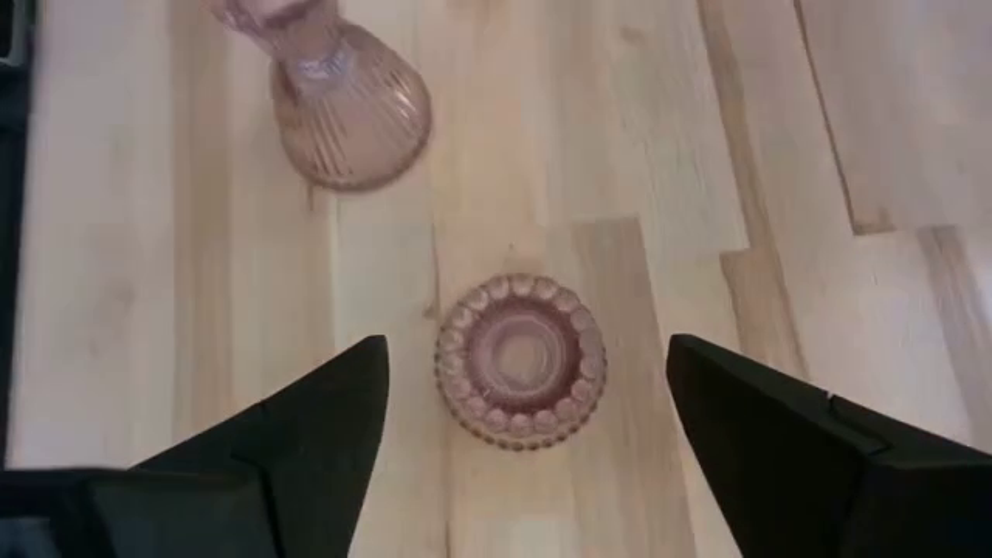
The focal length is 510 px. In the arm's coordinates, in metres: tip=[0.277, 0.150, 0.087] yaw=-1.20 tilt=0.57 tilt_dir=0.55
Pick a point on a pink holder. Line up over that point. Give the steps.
Pink holder: at (520, 360)
Going straight down, the gripper lands at: (546, 368)
Gap right in the image ~ -0.011 m
Gap up in the image ~ 0.003 m
Image right, in the arm's axes = (cos(yaw), sin(yaw)) = (cos(-1.20), sin(-1.20)) = (0.362, -0.932)
Image up, in the arm's axes = (-sin(yaw), cos(yaw)) = (0.932, 0.362)
Move = gap right * image right + gap up * image up = -0.011 * (0.362, -0.932) + 0.003 * (0.932, 0.362) = (-0.001, 0.011) m
Goal = tip + move = (0.277, 0.150) + (-0.001, 0.011) = (0.276, 0.161) m
Distance to move = sqrt((-0.001)**2 + 0.011**2) = 0.011 m
Lined up to begin with (within 0.02 m)? 0.011 < 0.02, so yes
